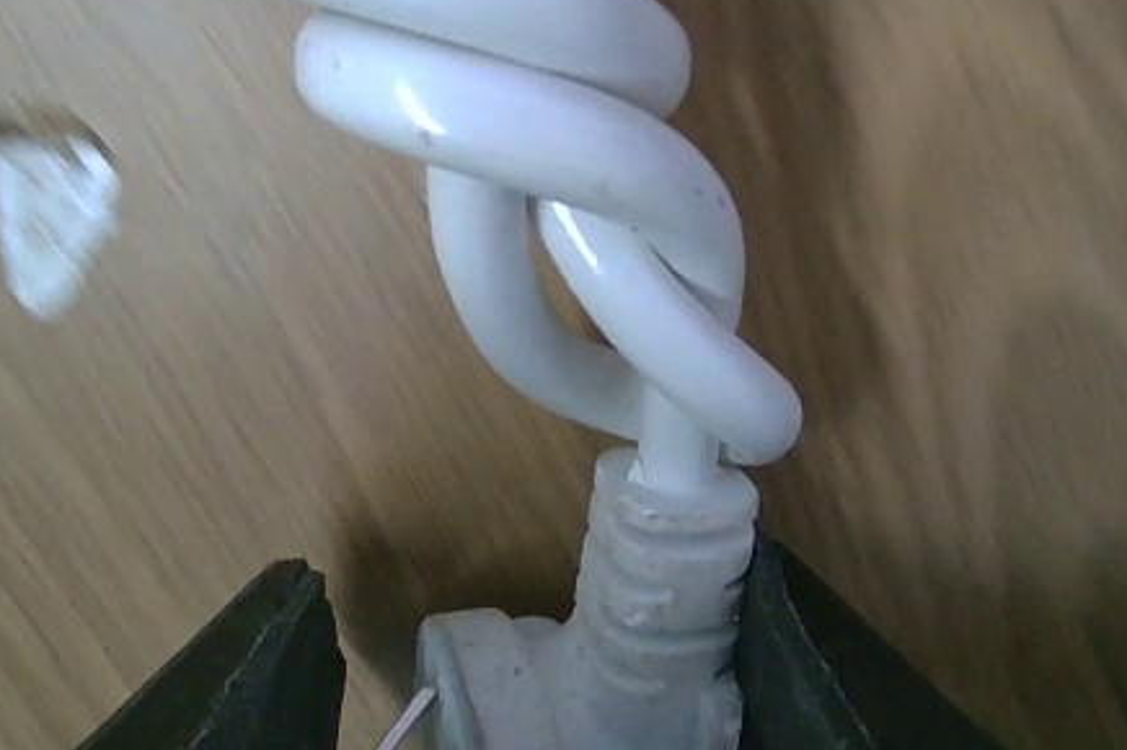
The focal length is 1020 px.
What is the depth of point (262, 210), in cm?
9.1
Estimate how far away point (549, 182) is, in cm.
6.5
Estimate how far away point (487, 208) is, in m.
0.071
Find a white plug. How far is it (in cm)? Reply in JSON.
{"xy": [580, 748], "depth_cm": 8.1}
